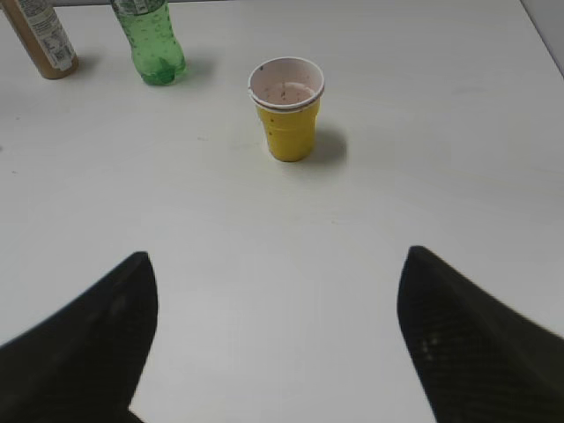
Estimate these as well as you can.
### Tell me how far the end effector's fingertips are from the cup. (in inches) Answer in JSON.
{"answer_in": 10.7}

